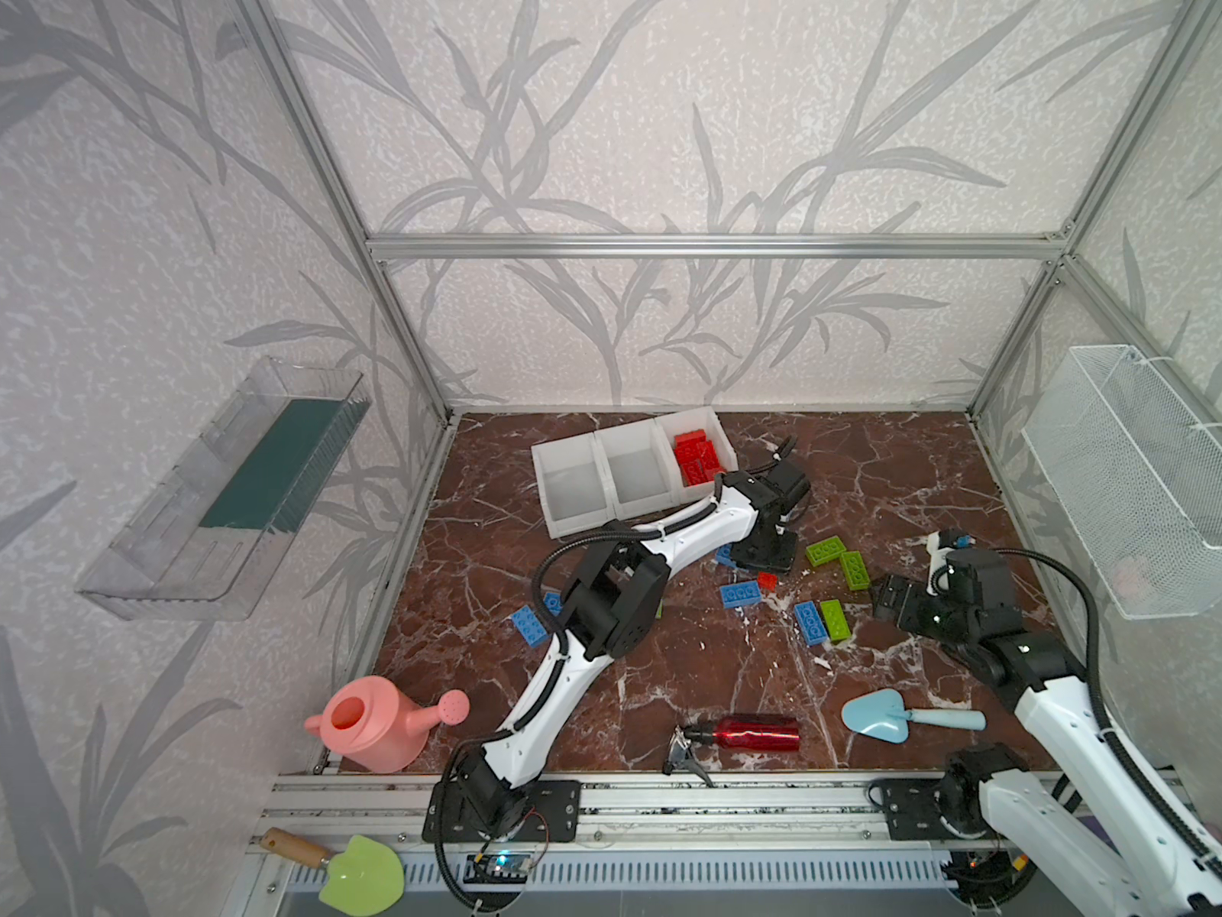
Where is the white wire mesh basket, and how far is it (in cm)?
(1147, 521), 80.2 cm
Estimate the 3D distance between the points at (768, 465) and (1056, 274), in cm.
63.6
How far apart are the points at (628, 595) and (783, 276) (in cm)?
69.9
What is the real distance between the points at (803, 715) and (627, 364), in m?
0.742
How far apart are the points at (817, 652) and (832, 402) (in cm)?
58.9
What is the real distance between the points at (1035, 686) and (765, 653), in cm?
42.3
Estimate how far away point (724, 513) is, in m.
0.692
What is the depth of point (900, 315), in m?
1.100
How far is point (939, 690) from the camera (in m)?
0.858
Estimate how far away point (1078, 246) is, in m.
0.944
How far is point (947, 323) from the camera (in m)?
1.113
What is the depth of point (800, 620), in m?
0.905
